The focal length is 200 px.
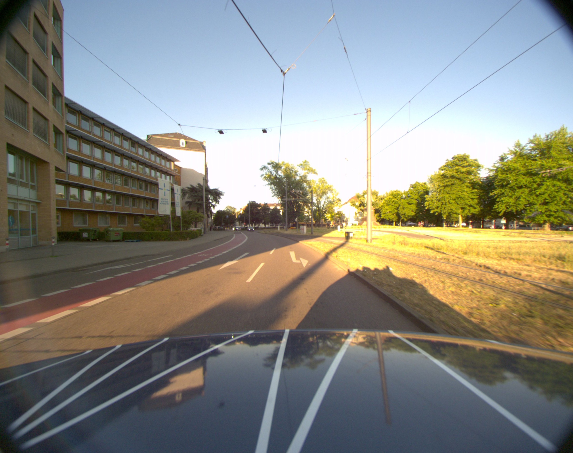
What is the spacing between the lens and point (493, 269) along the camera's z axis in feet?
23.3

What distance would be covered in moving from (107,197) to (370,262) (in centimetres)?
4132

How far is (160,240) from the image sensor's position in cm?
2147

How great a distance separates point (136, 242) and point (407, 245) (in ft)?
81.6

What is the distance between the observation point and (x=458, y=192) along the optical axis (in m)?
41.8

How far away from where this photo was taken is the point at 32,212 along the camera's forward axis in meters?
15.5

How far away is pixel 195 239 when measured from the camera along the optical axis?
2529 centimetres

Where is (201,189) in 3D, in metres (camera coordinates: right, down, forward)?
(-19.74, -9.03, 45.83)

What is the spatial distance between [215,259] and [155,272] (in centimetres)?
318

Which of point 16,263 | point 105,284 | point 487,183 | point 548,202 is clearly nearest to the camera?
point 105,284

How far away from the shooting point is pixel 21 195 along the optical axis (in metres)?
14.3

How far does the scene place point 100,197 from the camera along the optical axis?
28.3 meters

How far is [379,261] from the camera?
28.9 ft

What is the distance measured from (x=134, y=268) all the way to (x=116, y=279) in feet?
6.86

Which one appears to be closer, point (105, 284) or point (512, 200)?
point (105, 284)

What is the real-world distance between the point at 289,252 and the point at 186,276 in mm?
6491

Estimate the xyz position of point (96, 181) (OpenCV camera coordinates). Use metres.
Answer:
(-25.73, -6.32, 27.14)

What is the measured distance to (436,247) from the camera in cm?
1315

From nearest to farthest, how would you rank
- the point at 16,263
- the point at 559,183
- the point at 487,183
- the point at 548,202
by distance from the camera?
the point at 16,263, the point at 559,183, the point at 548,202, the point at 487,183

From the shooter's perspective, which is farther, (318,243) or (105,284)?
(318,243)

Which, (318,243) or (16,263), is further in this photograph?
(318,243)

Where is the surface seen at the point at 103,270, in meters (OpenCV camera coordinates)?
(-8.21, 1.86, 8.96)

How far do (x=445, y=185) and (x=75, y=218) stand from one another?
212 feet
